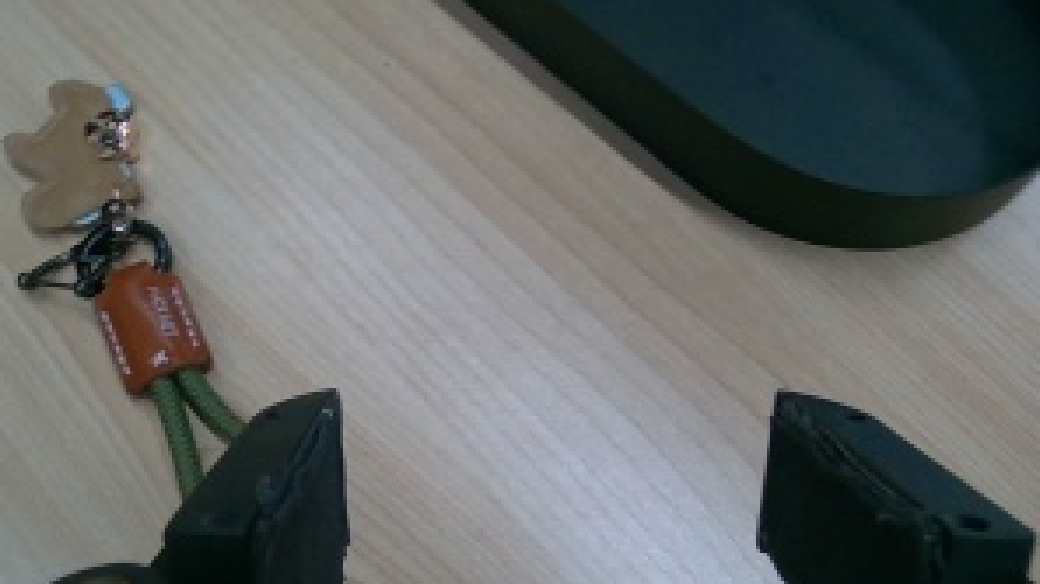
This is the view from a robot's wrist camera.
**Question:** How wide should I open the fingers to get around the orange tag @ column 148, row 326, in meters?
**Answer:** About 0.024 m

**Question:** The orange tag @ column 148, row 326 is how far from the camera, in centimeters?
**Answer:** About 21.4 cm

